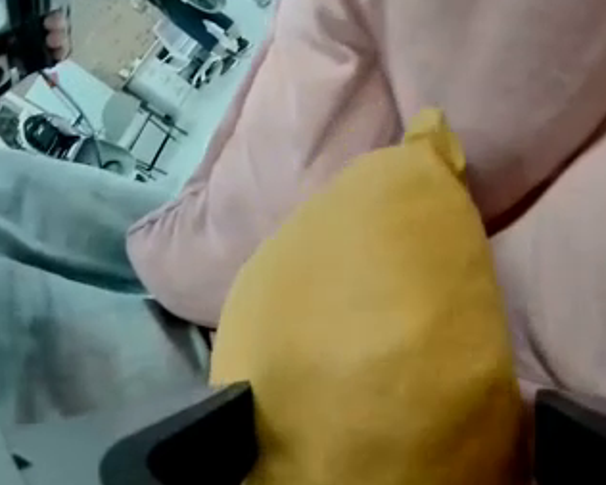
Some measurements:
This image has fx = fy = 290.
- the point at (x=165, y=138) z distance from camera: 2.846 metres
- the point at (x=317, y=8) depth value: 0.123 metres
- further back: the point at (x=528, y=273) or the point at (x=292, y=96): the point at (x=292, y=96)
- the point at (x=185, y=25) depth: 2.167 metres
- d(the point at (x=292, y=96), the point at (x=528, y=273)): 0.166 metres
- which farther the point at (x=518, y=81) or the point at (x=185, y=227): the point at (x=185, y=227)
